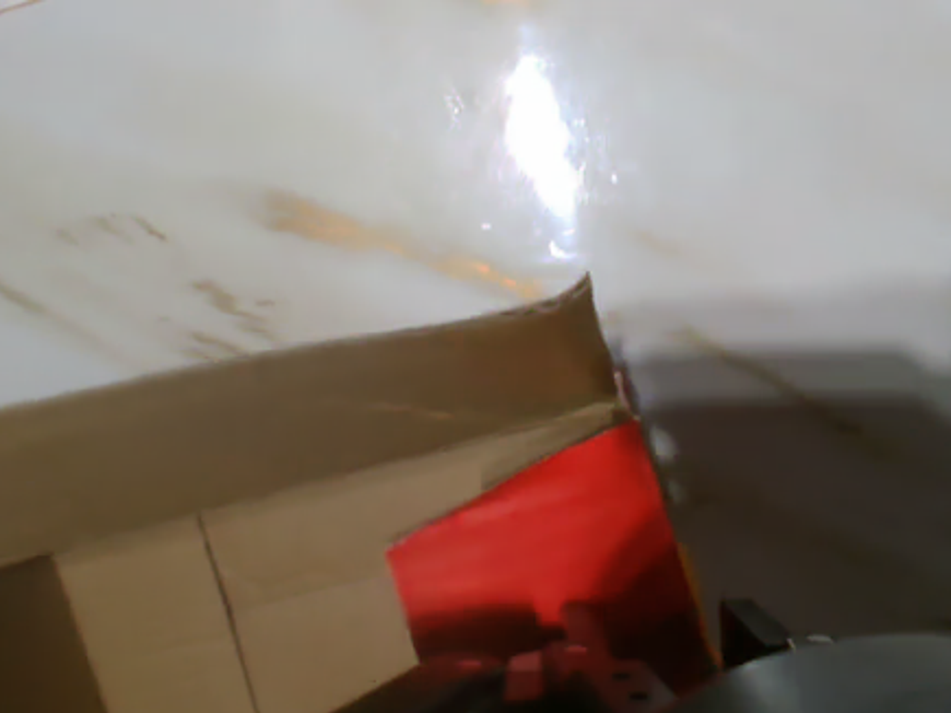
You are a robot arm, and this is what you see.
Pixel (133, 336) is 0.0 centimeters above the table.
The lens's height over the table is 35.3 centimeters.
